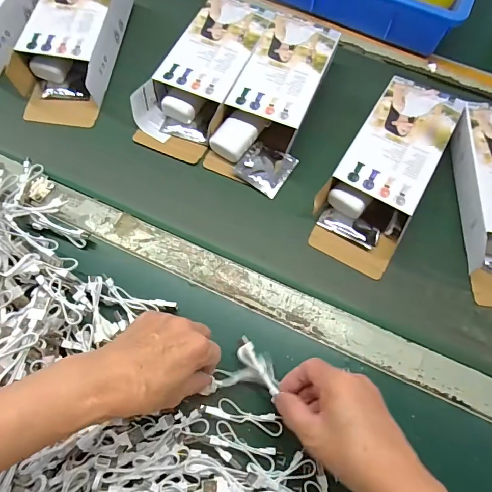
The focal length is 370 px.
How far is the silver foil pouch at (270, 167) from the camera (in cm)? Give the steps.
Endpoints: (244, 154), (285, 181)
Actual size ~ 6.4 cm
Apparent size = sqrt((285 - 244)**2 + (181 - 154)**2) = 49 px
Distance = focal length * actual size / apparent size = 370 * 6.4 / 49 = 48.3 cm
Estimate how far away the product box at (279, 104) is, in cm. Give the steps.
Endpoints: (307, 19), (233, 180)
Actual size ~ 23.5 cm
Apparent size = sqrt((307 - 233)**2 + (180 - 19)**2) = 177 px
Distance = focal length * actual size / apparent size = 370 * 23.5 / 177 = 49.1 cm
